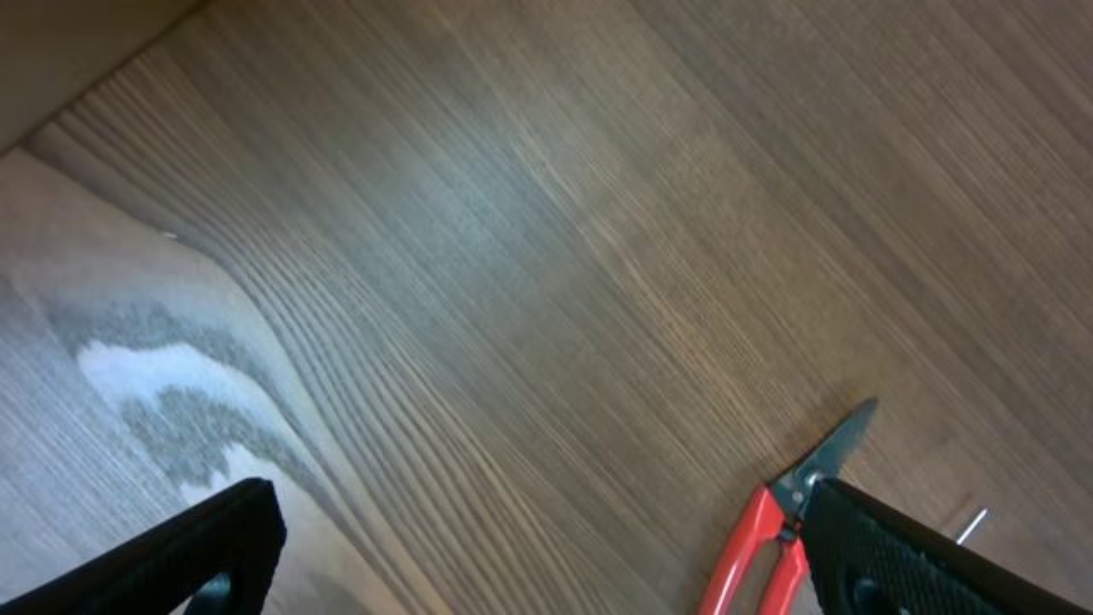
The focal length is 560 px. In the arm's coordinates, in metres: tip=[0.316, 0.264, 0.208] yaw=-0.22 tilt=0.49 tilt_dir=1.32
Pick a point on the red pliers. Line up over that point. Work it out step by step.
Red pliers: pixel (772, 518)
Spot straight below the gripper: (538, 382)
Offset right in the picture ≈ 0.130 m
Offset up in the picture ≈ -0.074 m
Picture right, in the arm's axes = (cos(yaw), sin(yaw)) = (cos(-0.22), sin(-0.22)) = (0.976, -0.218)
Picture up, in the arm's axes = (-sin(yaw), cos(yaw)) = (0.218, 0.976)
Move = offset right * picture right + offset up * picture up = 0.130 * (0.976, -0.218) + (-0.074) * (0.218, 0.976) = (0.111, -0.101) m
Goal = tip + move = (0.316, 0.264) + (0.111, -0.101) = (0.427, 0.163) m
Distance to move = sqrt(0.111^2 + (-0.101)^2) = 0.150 m
Lined up already (within 0.02 m)? 0.150 >= 0.02, so no
